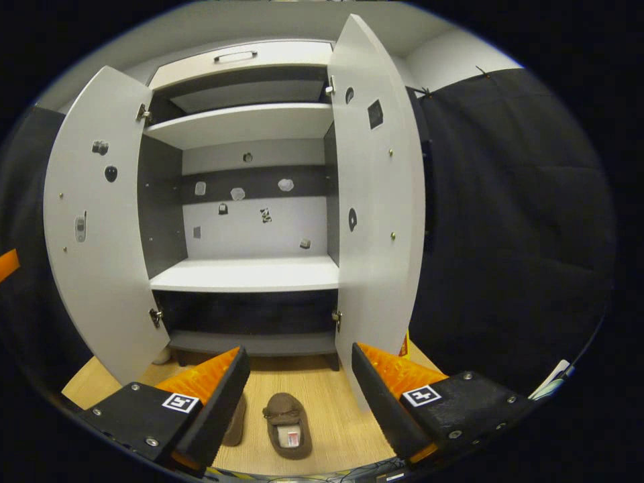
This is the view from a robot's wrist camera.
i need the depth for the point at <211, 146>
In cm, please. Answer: 60 centimeters from the camera.
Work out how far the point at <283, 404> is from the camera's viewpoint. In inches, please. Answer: Roughly 14 inches.
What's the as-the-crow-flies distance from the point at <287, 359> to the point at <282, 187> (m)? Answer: approx 0.63 meters
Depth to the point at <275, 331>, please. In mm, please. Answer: 532 millimeters.
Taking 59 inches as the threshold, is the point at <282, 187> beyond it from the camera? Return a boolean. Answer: False
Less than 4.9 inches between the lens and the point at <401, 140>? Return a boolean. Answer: False
